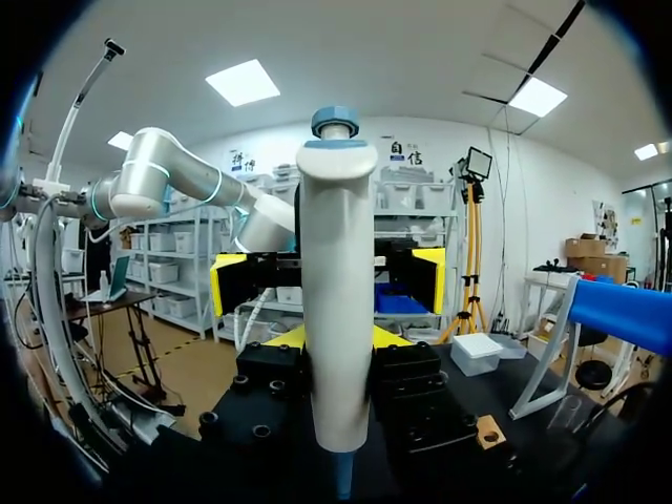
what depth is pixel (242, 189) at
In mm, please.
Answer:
Depth: 610 millimeters.
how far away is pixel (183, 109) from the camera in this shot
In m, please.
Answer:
Roughly 1.748 meters.
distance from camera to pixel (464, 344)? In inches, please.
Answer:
Close to 18.4 inches.
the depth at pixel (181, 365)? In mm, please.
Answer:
Pixel (181, 365) sits about 1361 millimeters away.
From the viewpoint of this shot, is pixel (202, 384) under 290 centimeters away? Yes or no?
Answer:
yes
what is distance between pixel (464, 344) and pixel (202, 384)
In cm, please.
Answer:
Estimated: 177.4 centimeters.
